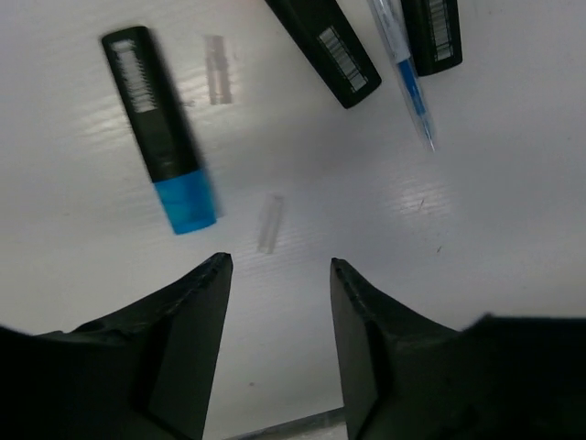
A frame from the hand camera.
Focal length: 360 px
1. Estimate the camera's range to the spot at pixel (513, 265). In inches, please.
9.4 inches
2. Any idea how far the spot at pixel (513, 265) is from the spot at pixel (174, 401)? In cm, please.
23.6 centimetres
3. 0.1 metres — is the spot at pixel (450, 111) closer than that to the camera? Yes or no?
no
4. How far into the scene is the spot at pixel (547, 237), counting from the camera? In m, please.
0.234 metres
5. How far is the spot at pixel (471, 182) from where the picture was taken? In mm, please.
217 millimetres
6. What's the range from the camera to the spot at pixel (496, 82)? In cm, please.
19.7 centimetres
